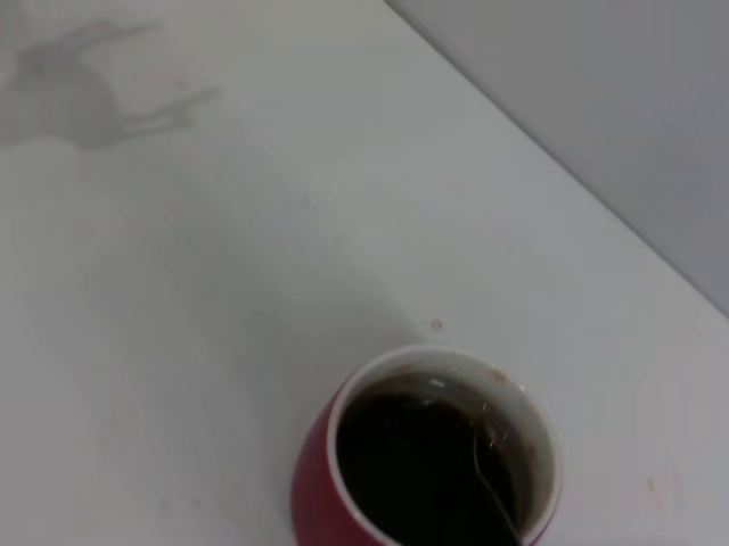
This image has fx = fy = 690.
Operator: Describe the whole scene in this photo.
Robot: A dark pink or red cup with a pale interior sits on a white surface, holding something dark with a thin, curved line visible inside. A gray shadow falls across the upper left, and a plain gray area fills the upper right corner. A few small spots mark the white surface.
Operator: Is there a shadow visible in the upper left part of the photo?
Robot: Yes, there is.
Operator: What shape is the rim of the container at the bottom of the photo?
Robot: The rim is round.
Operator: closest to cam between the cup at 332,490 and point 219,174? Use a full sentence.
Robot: Comparing the cup at 332,490 with point 219,174, the nearer to the camera is the cup at 332,490.
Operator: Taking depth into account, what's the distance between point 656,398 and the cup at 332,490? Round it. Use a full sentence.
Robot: The 3D distance between point 656,398 and the cup at 332,490 comes to 21 cm.
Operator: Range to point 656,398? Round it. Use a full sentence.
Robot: The picture puts point 656,398 at a depth of 36 cm.
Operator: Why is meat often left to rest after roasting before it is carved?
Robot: Resting helps the meat hold on to its juices, so less liquid runs out when it is cut.
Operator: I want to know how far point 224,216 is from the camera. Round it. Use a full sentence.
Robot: Measured from the camera, point 224,216 is 37 cm away.
